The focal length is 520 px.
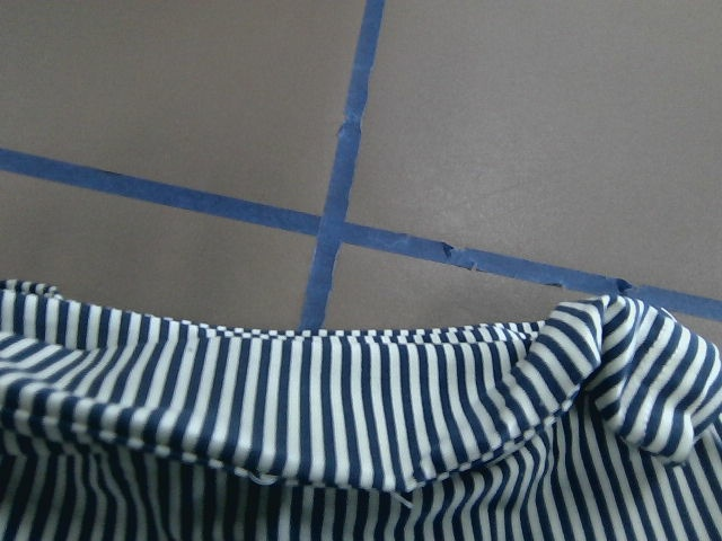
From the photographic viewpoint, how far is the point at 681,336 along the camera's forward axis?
17.5cm

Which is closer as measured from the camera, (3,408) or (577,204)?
(3,408)

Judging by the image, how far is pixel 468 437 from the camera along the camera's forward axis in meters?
0.157

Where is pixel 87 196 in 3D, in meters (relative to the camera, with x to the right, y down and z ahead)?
(-0.109, -0.029, 0.207)

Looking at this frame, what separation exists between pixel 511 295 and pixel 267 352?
104 millimetres

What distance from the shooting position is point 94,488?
0.507ft

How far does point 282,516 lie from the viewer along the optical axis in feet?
0.512

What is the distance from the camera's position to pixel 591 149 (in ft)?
0.851

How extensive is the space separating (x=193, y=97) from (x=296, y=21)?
0.072 metres

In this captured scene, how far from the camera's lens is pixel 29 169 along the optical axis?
8.18 inches

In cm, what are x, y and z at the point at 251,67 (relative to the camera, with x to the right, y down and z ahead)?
(-5.3, -9.6, 24.9)

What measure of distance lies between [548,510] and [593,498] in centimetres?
1.5

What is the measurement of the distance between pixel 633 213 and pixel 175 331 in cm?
20.8

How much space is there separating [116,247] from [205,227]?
34 mm

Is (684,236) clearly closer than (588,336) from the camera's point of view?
No

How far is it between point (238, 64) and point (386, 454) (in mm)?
191

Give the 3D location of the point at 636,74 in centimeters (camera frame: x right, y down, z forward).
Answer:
(15.3, -10.8, 29.0)

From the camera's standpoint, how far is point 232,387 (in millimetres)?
160

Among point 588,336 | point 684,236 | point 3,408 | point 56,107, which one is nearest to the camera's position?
point 3,408

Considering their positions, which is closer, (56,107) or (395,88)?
(56,107)

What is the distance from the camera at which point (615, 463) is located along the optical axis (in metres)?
0.172

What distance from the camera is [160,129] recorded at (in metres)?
0.226

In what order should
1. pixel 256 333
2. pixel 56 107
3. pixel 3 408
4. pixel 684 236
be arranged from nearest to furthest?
pixel 3 408
pixel 256 333
pixel 56 107
pixel 684 236
